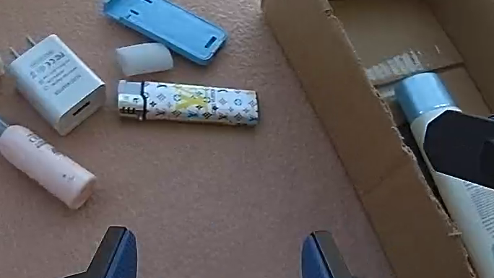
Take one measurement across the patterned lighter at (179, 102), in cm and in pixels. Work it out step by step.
Actual span: about 8.0 cm
Endpoints: (118, 99), (258, 106)
Apparent span = sqrt((258 - 118)^2 + (106 - 99)^2) = 140 px
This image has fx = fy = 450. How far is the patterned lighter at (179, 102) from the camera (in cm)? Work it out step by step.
Distance = focal length * actual span / apparent span = 450 * 8.0 / 140 = 25.7 cm
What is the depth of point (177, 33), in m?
0.275
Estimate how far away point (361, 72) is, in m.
0.218
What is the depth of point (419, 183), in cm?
19.6
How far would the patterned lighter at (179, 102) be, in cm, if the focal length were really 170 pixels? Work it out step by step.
Distance = focal length * actual span / apparent span = 170 * 8.0 / 140 = 9.7 cm
